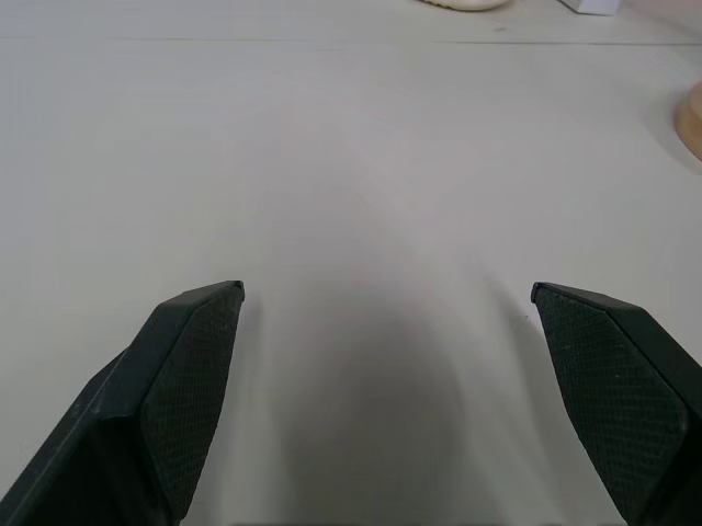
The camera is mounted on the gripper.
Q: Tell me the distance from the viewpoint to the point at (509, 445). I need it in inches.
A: 3.9
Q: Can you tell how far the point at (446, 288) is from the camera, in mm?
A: 127
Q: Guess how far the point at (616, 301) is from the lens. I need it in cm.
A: 8.0
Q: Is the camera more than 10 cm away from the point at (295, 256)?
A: Yes
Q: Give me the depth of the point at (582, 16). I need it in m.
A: 0.320
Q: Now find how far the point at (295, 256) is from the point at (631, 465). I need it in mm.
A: 95
